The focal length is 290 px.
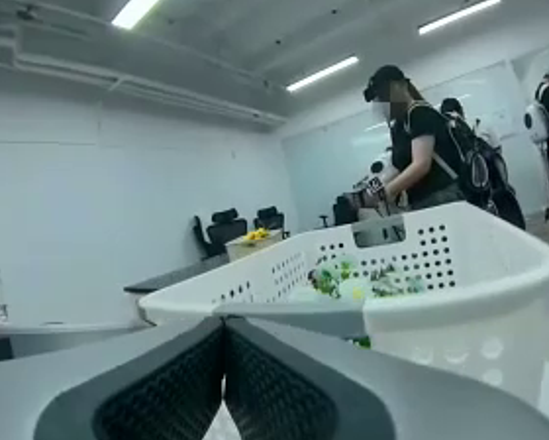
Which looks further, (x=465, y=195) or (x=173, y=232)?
(x=173, y=232)

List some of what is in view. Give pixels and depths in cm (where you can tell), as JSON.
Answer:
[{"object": "basket", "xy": [434, 272], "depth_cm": 40.0}, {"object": "flowers", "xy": [363, 279]}]

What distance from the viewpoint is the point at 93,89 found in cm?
285.5

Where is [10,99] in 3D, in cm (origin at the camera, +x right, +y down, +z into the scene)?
(-262.4, -112.5, 208.0)

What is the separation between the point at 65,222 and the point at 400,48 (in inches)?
223.41

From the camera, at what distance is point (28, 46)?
6.804ft

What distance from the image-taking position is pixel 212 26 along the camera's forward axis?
3.549 m

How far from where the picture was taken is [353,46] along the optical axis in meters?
4.861

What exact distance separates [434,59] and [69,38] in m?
5.462

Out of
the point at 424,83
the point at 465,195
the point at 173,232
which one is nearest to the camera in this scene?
the point at 465,195

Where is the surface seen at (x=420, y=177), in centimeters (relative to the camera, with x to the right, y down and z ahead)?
(64.9, -17.0, 125.7)

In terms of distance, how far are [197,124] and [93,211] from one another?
2.115 m

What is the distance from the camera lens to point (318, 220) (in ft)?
18.909

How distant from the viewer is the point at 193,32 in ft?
11.677

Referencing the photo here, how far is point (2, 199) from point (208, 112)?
10.478 feet

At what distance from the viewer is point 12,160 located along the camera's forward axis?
211.7 centimetres

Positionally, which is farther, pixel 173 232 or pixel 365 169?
pixel 365 169

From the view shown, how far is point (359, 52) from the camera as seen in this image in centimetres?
487.0
